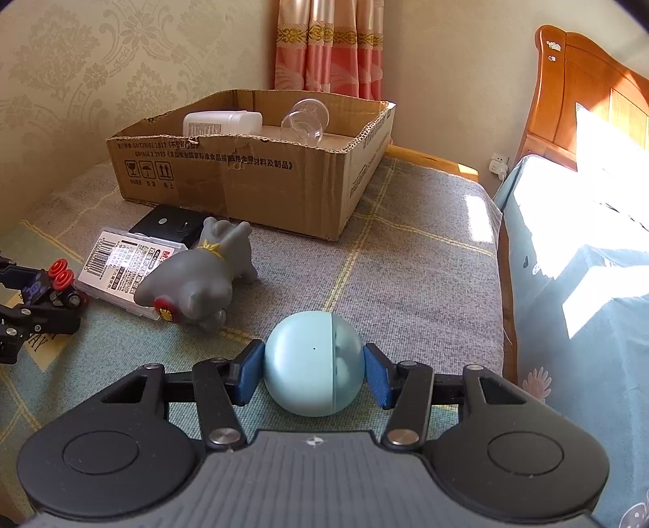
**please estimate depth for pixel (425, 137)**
122.9 cm

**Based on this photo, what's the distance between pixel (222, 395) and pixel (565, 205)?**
93.9 cm

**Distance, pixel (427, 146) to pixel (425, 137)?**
4.7 cm

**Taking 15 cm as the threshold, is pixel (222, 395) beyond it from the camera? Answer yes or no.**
no

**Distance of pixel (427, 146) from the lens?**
125.4 cm

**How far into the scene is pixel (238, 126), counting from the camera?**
30.1 cm

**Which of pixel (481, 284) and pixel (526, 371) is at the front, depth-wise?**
pixel (481, 284)

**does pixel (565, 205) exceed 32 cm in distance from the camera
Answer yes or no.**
yes

